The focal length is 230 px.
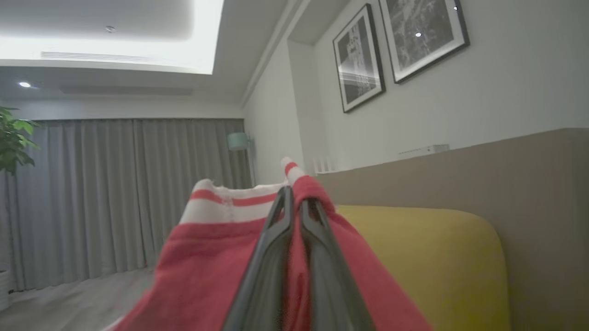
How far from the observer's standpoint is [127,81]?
2.679 meters

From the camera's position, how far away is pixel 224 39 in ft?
7.233

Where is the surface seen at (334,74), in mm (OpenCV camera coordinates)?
(329, -833, 1850)

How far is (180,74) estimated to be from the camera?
2687 millimetres

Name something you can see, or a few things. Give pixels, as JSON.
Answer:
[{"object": "red garment", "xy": [207, 257]}]

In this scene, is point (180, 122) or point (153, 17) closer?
point (153, 17)

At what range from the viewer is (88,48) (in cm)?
211.5

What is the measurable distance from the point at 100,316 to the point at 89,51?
2.464 m

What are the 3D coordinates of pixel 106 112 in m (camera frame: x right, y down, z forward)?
(-2.478, -0.832, 2.880)

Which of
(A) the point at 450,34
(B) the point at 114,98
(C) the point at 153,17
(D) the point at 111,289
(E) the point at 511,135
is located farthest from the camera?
(B) the point at 114,98

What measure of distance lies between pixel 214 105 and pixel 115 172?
1.643 m

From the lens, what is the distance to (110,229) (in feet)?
9.231

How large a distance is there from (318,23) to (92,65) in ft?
7.641

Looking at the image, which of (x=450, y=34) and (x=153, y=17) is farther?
(x=153, y=17)

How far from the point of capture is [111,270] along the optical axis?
9.012 ft

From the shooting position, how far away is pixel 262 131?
2852mm

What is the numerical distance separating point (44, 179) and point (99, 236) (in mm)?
940

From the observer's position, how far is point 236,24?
2.034 meters
